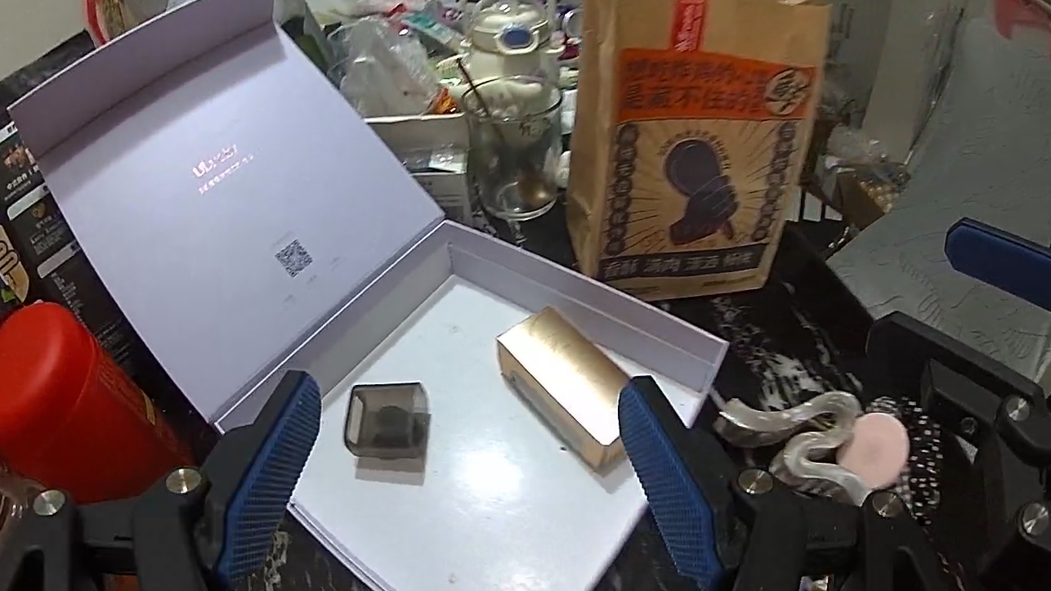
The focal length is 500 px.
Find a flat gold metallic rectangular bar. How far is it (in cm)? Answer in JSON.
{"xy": [561, 383], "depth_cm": 28.1}
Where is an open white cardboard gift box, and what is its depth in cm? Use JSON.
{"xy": [678, 339], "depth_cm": 28.8}
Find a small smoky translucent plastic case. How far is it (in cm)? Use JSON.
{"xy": [388, 420], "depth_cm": 27.9}
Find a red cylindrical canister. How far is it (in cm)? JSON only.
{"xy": [59, 398], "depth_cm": 18.5}
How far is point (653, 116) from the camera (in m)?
0.270
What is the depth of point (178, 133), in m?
0.304
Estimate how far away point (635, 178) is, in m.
0.296
